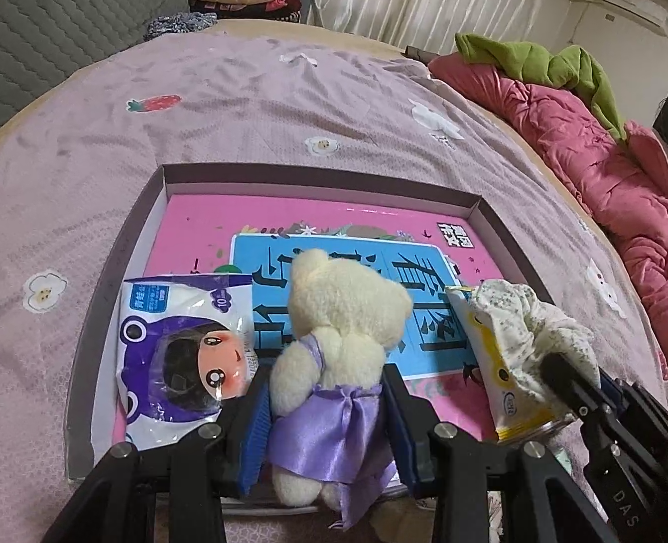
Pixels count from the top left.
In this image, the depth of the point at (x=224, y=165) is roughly 22.4 cm.
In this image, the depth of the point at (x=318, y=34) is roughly 97.6 cm.
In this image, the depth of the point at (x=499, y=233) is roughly 26.2 cm.
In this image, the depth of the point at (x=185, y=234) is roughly 20.1 cm.
